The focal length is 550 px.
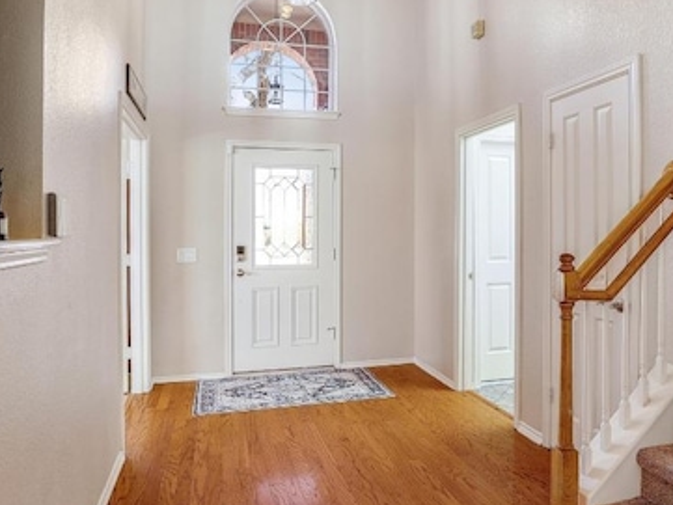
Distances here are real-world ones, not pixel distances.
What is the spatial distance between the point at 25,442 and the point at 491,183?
3.72 m

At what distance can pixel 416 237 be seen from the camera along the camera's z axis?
5143 mm

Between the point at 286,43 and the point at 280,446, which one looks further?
the point at 286,43

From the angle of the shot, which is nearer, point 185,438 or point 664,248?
point 664,248

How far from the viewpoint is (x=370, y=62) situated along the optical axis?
16.8ft

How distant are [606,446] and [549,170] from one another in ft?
5.21

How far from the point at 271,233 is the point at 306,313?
780mm

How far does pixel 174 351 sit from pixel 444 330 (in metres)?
2.27

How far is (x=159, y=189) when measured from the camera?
464 cm

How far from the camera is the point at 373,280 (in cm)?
510

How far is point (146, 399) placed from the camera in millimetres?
4219

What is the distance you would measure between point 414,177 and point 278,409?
2489 millimetres

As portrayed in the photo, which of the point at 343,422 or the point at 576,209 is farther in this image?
the point at 343,422

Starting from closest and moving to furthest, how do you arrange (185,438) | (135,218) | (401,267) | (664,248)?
1. (664,248)
2. (185,438)
3. (135,218)
4. (401,267)

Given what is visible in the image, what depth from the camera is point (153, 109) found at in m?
4.65

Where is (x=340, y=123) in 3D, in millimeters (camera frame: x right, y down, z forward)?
(47, -1153, 5035)

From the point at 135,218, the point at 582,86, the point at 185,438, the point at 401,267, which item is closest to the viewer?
the point at 582,86

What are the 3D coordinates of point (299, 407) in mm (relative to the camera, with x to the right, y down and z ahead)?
(-260, 1123, 3973)

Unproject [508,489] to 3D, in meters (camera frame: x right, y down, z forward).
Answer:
(0.85, 1.16, 2.62)

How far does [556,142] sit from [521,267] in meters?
0.79

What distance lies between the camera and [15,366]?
1468 mm

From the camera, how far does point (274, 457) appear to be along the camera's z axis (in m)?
3.09

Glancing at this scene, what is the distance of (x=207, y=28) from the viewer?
4776 millimetres
